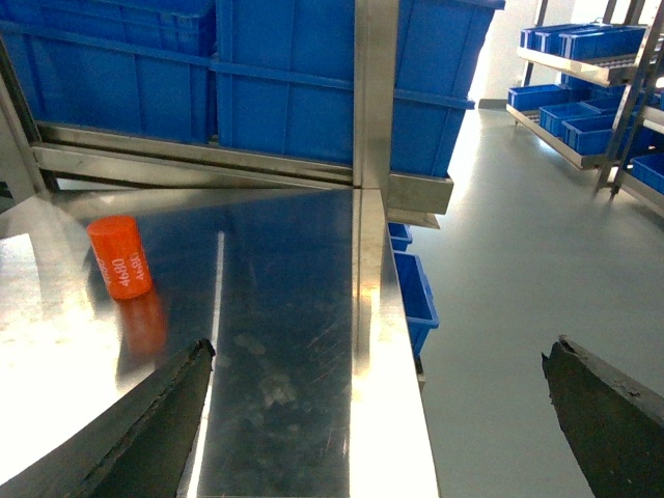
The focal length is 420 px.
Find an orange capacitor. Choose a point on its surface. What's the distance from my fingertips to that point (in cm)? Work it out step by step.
Where the fingertips would meet: pixel (375, 352), depth: about 10.1 cm
Orange capacitor: pixel (114, 233), depth: about 42.6 cm
Forward = object depth - fingertip depth = 42.6 - 10.1 = 32.5 cm
Right of the fingertips: about -23.8 cm
Down from the fingertips: about -4.8 cm
Total distance = sqrt(forward^2 + right^2 + down^2) = sqrt(32.5^2 + (-23.8)^2 + (-4.8)^2) = 40.6 cm
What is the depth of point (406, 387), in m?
0.362
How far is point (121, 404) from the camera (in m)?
0.078
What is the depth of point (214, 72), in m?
0.810
